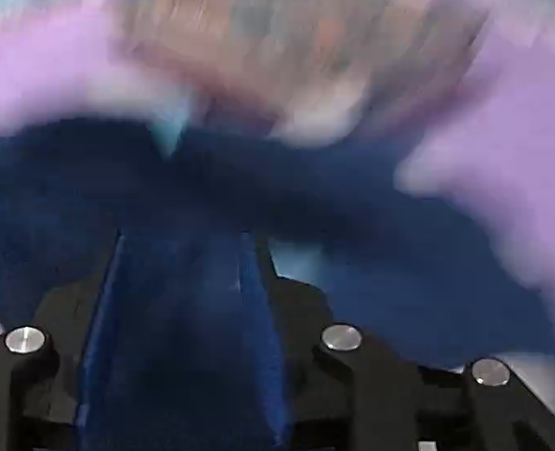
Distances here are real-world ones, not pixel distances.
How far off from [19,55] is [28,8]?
15.9 centimetres

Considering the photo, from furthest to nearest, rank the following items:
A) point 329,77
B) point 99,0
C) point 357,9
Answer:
point 99,0
point 357,9
point 329,77

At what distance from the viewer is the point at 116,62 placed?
16.62 inches

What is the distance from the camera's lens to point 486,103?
1.294 ft

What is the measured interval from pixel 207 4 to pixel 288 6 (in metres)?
0.061

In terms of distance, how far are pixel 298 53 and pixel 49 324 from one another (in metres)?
0.258

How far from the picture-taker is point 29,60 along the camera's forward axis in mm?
462

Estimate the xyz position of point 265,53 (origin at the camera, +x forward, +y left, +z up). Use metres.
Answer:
(0.318, 0.006, 0.113)

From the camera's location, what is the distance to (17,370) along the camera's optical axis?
0.070 metres

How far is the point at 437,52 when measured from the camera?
1.160ft

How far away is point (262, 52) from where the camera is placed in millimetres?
319

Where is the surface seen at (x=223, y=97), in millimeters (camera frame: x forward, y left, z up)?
(365, 40, 96)

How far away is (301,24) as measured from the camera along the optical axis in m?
0.313

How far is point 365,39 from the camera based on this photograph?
12.96 inches

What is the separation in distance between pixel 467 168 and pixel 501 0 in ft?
1.512

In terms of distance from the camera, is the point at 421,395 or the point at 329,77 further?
the point at 329,77

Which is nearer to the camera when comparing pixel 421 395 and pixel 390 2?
pixel 421 395

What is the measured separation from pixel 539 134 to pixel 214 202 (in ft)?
1.010

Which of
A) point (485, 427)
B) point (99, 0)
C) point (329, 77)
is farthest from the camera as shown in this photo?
point (99, 0)

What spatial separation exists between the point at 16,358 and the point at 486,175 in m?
0.315

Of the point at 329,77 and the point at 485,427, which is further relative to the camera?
the point at 329,77

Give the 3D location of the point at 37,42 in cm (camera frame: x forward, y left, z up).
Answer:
(48.9, 26.8, 20.1)

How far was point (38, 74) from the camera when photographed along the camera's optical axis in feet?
1.403
